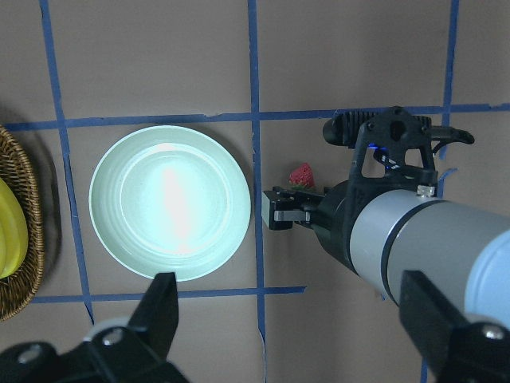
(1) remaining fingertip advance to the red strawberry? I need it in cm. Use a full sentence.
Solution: Counting only the direction the gripper points, the red strawberry is ahead of the jaw tips by 30.7 cm.
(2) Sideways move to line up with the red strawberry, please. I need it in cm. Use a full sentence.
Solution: The horizontal offset in the image from the tool tip to the red strawberry is 3.1 cm to the right.
